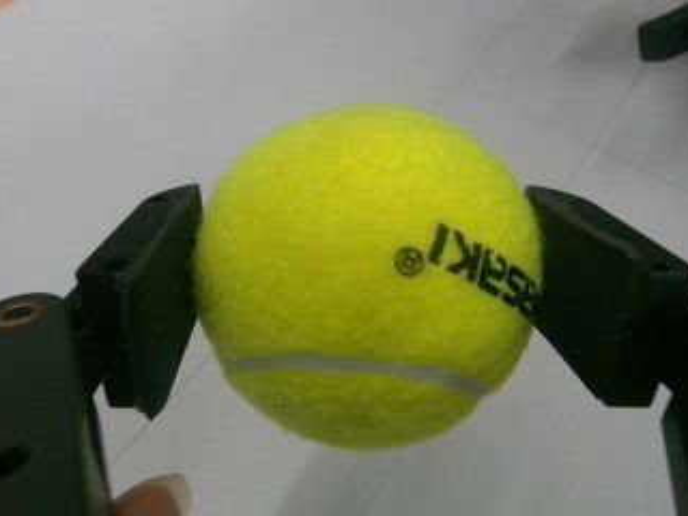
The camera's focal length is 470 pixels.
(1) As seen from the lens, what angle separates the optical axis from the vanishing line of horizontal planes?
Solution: 61 degrees
